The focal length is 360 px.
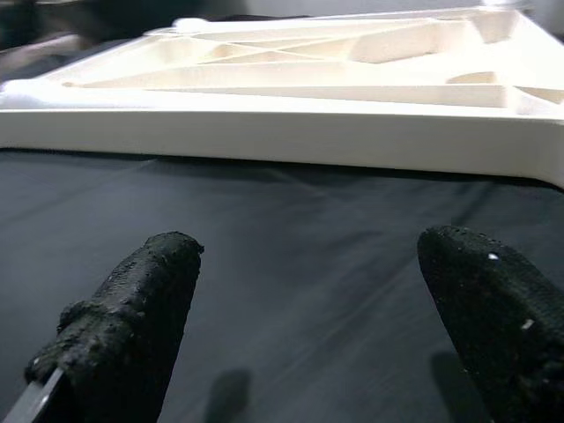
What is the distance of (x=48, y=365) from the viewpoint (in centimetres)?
5.4

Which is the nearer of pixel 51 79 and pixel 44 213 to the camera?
pixel 44 213

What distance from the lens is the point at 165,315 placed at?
0.074 m

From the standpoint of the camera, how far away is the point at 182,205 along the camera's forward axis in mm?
238

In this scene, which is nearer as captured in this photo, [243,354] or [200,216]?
[243,354]

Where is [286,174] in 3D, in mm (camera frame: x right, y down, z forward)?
(1, -27, 253)

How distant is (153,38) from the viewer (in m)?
0.496

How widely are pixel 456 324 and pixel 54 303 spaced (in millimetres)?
187

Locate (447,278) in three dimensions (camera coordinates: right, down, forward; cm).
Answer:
(3.8, 1.6, 8.6)

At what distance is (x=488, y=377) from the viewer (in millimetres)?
72

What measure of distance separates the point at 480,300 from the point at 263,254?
131mm

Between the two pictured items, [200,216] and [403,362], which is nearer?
[403,362]

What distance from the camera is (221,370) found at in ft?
0.470

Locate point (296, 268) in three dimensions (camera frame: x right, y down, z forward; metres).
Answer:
(0.005, 0.028, 0.182)

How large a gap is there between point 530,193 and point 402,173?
0.237ft

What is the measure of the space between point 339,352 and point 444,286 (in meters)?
0.070

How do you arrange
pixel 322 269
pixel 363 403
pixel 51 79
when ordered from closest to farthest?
1. pixel 363 403
2. pixel 322 269
3. pixel 51 79

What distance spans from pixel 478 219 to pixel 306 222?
0.306ft

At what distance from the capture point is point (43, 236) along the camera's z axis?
22.9 centimetres

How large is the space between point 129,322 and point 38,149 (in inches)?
13.85

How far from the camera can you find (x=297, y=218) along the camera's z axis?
21.4 centimetres

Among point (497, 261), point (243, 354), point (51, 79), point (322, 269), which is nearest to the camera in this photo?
point (497, 261)

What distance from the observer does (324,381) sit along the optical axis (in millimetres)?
135
